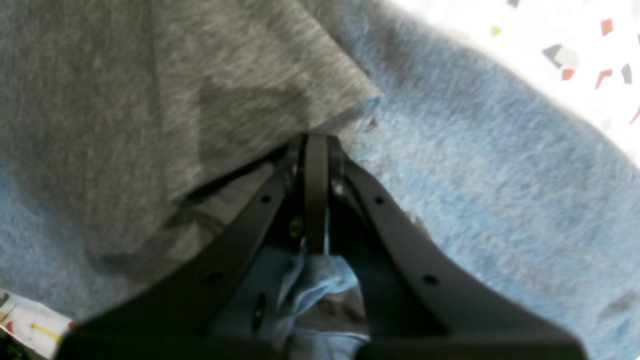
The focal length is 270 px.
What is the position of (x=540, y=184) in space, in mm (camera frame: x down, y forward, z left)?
(2, 137, -111)

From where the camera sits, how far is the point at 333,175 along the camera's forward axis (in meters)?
0.093

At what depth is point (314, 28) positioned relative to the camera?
0.328 ft

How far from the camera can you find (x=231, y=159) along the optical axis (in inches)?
4.40

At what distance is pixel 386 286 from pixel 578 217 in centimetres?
14.4

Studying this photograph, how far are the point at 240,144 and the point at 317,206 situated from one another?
0.043 m

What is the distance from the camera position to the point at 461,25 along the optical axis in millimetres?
113

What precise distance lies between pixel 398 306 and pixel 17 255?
0.185 meters

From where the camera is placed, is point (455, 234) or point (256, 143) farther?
point (455, 234)

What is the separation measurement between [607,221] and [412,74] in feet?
0.446

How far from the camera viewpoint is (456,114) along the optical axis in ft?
0.404

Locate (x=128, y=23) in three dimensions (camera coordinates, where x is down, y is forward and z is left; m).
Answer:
(-0.060, 0.104, 0.074)

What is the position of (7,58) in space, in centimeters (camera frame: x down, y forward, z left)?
(-5.0, 10.9, 12.8)

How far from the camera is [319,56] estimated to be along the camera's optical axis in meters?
0.101

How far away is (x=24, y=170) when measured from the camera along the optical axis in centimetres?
11.8

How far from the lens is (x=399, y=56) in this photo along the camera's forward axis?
0.114 metres

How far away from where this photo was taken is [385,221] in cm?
7.4

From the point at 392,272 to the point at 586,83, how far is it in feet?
0.439

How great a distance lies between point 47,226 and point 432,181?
7.33 inches
